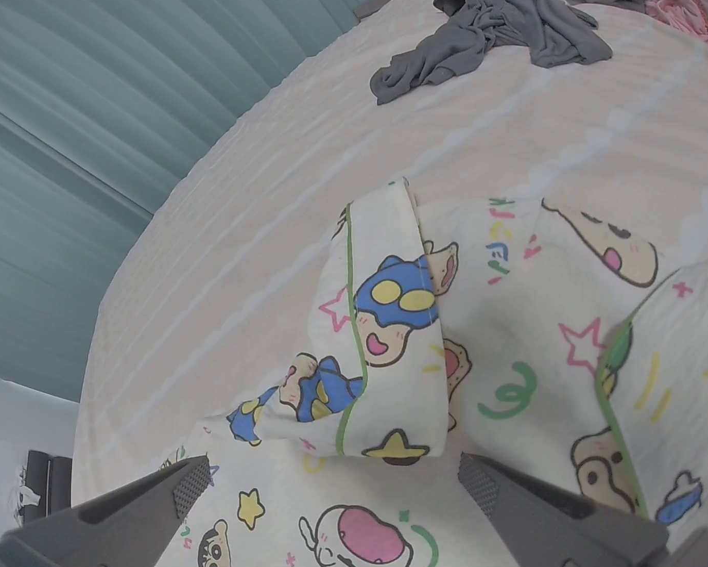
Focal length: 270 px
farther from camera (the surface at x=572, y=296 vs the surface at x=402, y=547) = surface at x=572, y=296
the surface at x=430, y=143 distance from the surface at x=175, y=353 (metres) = 0.309
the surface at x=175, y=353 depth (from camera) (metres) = 0.240
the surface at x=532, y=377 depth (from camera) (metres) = 0.086
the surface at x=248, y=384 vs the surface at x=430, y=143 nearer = surface at x=248, y=384
